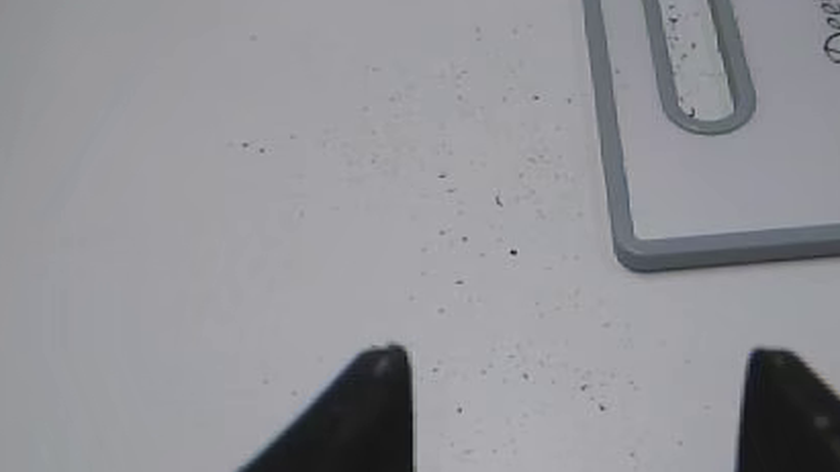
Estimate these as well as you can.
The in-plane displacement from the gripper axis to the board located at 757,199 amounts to 7.5 cm right and 8.2 cm down.
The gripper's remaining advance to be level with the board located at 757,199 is 26.7 cm.
